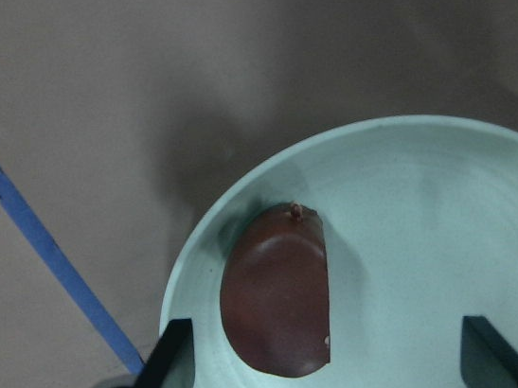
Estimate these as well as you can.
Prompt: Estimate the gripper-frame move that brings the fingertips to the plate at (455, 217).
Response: right: 2.3 inches, up: 1.4 inches and forward: 1.3 inches

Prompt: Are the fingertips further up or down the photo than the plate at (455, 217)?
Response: down

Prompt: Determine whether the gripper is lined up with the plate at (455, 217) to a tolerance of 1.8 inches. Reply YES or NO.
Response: NO

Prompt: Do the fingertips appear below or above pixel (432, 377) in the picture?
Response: above

